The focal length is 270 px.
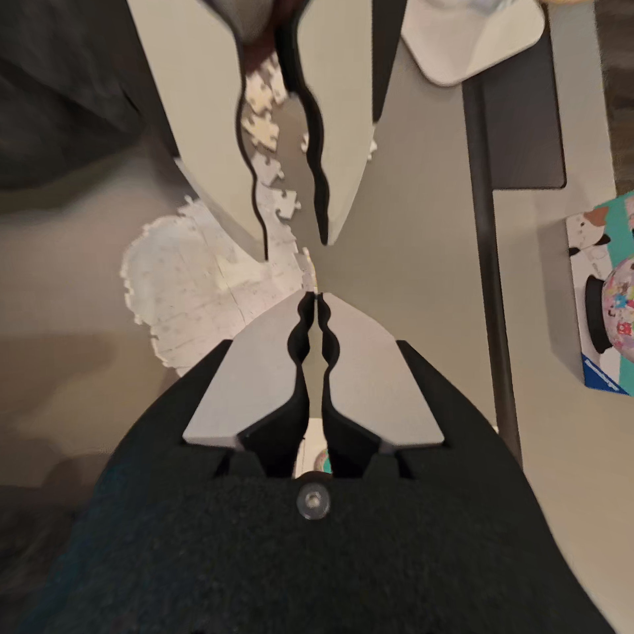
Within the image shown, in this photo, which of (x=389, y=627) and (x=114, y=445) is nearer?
(x=389, y=627)

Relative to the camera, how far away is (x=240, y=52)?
3.24 inches

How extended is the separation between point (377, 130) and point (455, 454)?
12.77 inches

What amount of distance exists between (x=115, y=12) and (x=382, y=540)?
0.449ft

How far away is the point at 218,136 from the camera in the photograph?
9.3 cm

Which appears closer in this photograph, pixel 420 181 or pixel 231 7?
pixel 231 7

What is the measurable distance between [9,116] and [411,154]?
0.341 meters

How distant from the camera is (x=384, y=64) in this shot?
95 millimetres

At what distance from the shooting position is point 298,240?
0.270 meters

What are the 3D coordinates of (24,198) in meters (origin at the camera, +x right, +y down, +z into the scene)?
(-0.268, -0.109, 0.244)

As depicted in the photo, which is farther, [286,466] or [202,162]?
[286,466]

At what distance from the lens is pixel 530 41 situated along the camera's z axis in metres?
0.306

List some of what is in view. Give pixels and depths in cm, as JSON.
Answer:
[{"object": "shell", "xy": [192, 284], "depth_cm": 20.3}]

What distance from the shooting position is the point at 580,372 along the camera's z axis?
29.5 cm

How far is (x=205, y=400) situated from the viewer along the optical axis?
7.2 centimetres

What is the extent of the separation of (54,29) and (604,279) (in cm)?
49.4

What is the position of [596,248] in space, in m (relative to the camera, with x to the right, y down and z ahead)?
(0.290, -0.071, 0.275)

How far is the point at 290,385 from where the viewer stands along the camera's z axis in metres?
0.077
